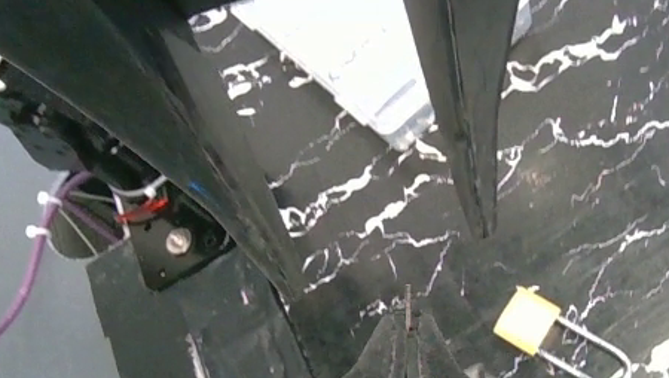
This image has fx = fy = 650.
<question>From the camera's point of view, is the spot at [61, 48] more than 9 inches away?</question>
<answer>nope</answer>
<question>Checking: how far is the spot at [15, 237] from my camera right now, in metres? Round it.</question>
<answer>0.54 metres</answer>
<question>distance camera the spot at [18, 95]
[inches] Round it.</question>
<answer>15 inches</answer>
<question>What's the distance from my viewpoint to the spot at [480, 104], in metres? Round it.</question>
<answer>0.14 metres</answer>
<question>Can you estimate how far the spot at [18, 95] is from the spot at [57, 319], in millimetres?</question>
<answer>180 millimetres</answer>
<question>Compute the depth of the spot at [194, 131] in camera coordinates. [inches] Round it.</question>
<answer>5 inches</answer>
